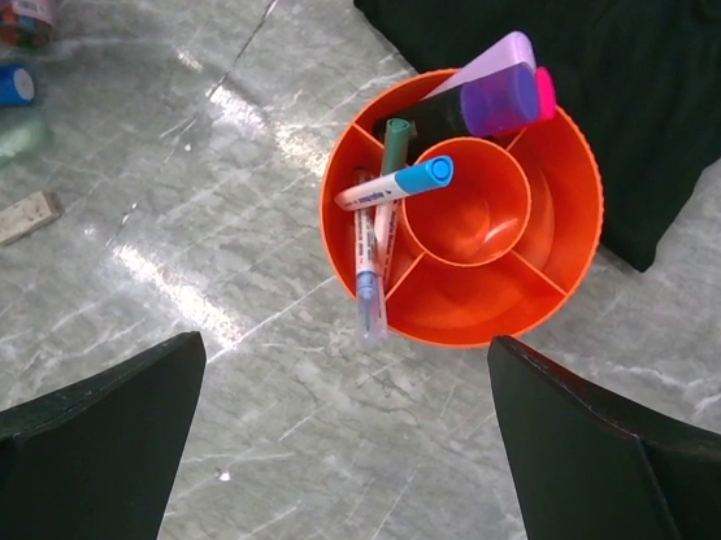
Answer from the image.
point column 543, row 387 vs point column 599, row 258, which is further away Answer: Point column 599, row 258
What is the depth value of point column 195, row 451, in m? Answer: 0.375 metres
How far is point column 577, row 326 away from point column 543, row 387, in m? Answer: 0.283 metres
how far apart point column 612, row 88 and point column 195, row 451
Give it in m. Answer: 0.385 metres
